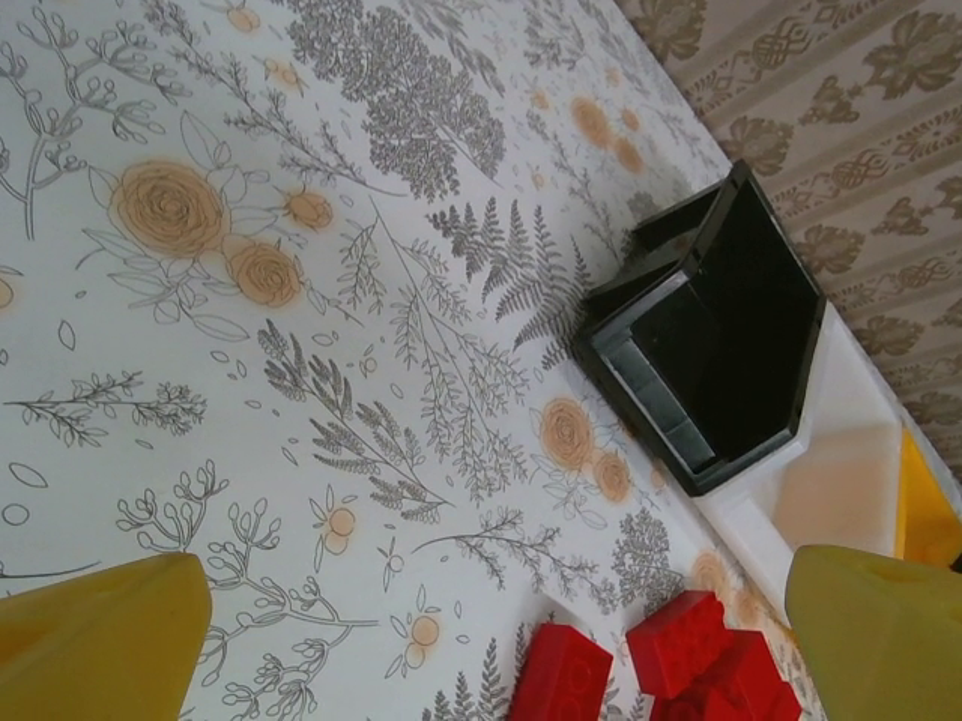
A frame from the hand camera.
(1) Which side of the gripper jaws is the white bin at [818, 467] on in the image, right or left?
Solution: right
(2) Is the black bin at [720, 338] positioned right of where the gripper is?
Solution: yes
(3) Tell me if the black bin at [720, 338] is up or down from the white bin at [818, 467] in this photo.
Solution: up
